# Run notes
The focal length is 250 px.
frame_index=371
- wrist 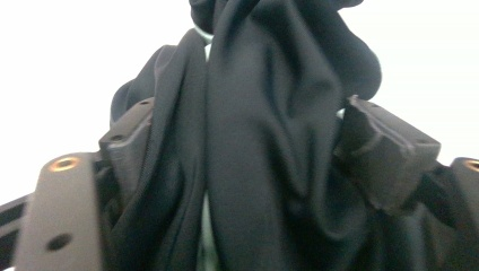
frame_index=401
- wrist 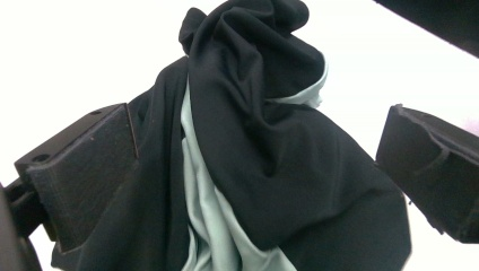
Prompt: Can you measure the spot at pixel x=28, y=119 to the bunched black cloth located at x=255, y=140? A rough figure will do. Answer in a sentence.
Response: As the crow flies, the spot at pixel x=28, y=119 to the bunched black cloth located at x=255, y=140 is 20cm.

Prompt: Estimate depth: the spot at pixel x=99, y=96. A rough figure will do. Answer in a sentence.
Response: From the viewpoint of this photo, the spot at pixel x=99, y=96 is 23cm away.

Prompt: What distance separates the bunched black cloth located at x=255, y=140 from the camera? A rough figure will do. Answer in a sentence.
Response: From the viewpoint of this photo, the bunched black cloth located at x=255, y=140 is 13cm away.

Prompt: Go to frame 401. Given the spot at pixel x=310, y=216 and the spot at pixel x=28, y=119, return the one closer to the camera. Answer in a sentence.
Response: Looking at the spot at pixel x=310, y=216 and the spot at pixel x=28, y=119, the camera sits closer to the spot at pixel x=310, y=216.

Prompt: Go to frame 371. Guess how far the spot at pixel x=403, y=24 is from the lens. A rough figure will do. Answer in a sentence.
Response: The depth of the spot at pixel x=403, y=24 is 25cm.

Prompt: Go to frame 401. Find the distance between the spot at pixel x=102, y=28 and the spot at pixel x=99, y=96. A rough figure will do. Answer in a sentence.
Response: The distance separating the spot at pixel x=102, y=28 and the spot at pixel x=99, y=96 is roughly 9cm.

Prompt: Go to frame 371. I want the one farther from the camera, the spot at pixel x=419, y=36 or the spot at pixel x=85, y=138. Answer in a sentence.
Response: Ranking the spot at pixel x=419, y=36 and the spot at pixel x=85, y=138 by depth, the farther comes out as the spot at pixel x=419, y=36.

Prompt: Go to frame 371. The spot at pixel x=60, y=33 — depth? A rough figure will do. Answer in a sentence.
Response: The scene depth at the spot at pixel x=60, y=33 is 20cm.

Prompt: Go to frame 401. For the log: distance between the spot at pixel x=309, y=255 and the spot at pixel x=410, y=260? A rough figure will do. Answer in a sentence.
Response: As the crow flies, the spot at pixel x=309, y=255 to the spot at pixel x=410, y=260 is 14cm.

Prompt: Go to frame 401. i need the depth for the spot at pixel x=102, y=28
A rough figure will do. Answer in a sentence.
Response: The spot at pixel x=102, y=28 lies at roughly 27cm from the camera.

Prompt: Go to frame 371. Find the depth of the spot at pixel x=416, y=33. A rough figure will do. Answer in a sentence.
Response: The distance between the lens and the spot at pixel x=416, y=33 is 25cm.

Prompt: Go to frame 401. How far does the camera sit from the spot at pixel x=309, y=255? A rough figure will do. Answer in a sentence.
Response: From where the picture was taken, the spot at pixel x=309, y=255 is about 13cm away.

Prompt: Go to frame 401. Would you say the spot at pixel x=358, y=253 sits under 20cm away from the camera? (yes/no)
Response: Yes

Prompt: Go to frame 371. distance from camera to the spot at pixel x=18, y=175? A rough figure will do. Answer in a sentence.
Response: The distance from the camera to the spot at pixel x=18, y=175 comes out to 16cm.

